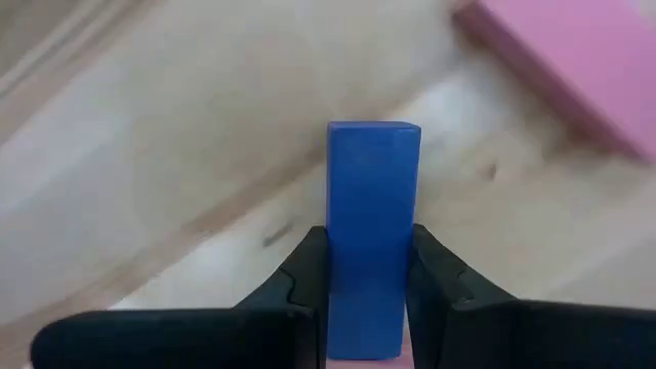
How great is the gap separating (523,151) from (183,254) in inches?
4.37

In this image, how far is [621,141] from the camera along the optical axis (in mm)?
99

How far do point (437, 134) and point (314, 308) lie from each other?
0.062 meters

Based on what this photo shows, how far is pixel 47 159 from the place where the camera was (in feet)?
0.316

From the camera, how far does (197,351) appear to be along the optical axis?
3.5cm

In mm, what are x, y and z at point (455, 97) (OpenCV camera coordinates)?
(36, -26, 95)

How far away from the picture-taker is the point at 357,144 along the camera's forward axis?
0.280 ft

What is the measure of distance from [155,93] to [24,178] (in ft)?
0.160

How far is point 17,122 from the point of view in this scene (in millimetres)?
93

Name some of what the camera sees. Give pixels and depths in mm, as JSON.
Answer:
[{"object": "blue block", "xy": [373, 236], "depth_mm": 93}, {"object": "pink block", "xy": [574, 62], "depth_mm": 87}]

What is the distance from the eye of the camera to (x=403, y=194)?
0.294 ft

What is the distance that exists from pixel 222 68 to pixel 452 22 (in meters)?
0.064

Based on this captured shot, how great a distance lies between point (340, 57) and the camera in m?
0.091

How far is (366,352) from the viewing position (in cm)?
10.4

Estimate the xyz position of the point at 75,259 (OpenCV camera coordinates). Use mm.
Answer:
(-82, 23, 106)
